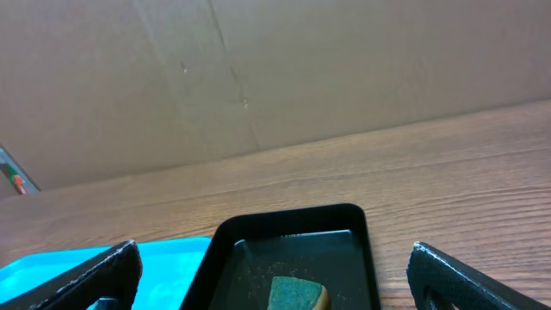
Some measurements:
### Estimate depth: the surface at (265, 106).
23.9in

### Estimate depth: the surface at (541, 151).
15.4in

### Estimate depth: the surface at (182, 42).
22.2in

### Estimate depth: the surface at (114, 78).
24.8in

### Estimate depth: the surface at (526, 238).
11.0in

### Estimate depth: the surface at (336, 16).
19.8in

